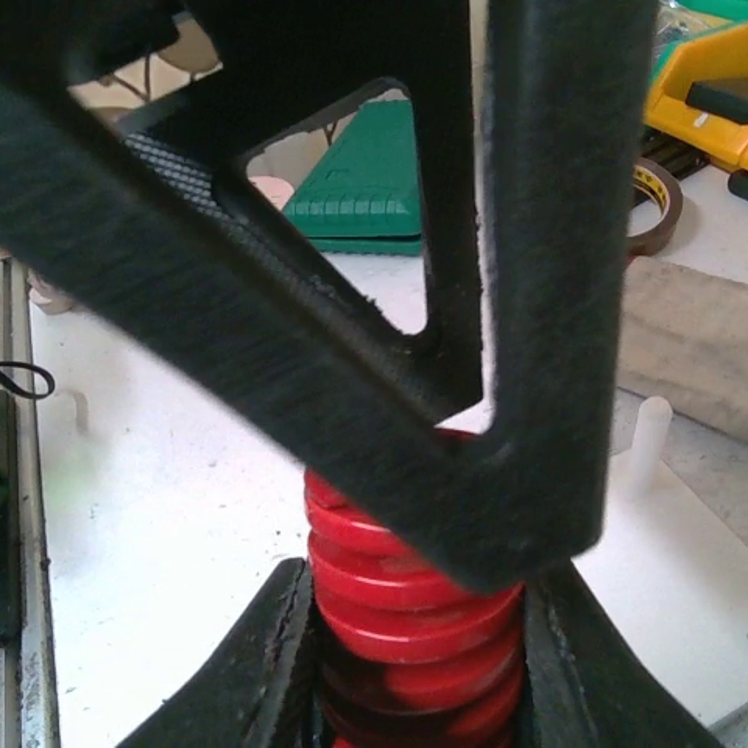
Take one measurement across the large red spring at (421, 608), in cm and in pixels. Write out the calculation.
Actual size ≈ 2.6 cm
Endpoints: (321, 613), (519, 605)
Size in pixels = √((519 − 321)² + (613 − 605)²) = 198 px
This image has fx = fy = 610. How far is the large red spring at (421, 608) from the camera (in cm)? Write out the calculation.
Distance = focal length × actual size ÷ size in pixels = 610 × 2.6 ÷ 198 = 8.0 cm
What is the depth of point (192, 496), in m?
0.35
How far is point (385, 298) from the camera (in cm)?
45.8
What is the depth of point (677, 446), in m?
0.33
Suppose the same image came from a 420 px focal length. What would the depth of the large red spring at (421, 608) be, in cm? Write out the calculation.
Distance = focal length × actual size ÷ size in pixels = 420 × 2.6 ÷ 198 = 5.5 cm
